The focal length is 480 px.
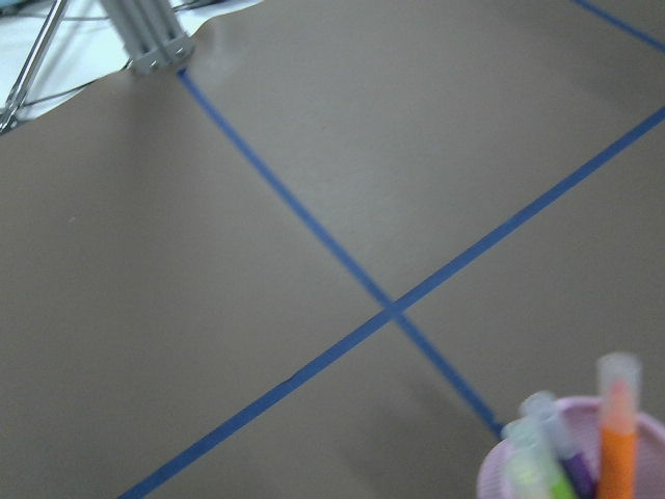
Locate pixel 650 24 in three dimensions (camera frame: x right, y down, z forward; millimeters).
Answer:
(321, -229, 482)

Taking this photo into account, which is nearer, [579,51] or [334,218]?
[334,218]

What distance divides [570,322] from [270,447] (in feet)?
0.795

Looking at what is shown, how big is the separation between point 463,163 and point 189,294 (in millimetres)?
267

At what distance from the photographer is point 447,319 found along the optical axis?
1.229ft

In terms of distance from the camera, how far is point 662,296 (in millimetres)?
366

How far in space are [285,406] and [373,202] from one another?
0.188 m

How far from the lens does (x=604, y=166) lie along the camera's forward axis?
418mm

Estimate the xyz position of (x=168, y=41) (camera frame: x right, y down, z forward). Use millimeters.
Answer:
(-183, -236, 539)

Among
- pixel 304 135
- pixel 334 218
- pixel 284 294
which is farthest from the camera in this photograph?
pixel 304 135

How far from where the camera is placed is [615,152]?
423mm

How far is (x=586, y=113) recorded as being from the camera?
0.444 m

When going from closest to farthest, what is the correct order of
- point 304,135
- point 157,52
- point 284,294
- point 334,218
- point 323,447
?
point 323,447
point 284,294
point 334,218
point 304,135
point 157,52

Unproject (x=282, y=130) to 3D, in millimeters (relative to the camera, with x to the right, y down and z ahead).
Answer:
(-50, -119, 474)

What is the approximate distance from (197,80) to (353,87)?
6.66 inches

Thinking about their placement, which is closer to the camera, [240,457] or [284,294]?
[240,457]

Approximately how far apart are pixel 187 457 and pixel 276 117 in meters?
0.317

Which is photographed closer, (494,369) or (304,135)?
(494,369)

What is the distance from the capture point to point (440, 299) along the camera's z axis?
1.253 ft

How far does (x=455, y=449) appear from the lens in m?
0.337

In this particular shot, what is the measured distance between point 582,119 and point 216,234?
350 millimetres

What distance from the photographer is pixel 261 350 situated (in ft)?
1.248

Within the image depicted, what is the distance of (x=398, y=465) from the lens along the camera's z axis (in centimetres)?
33.6
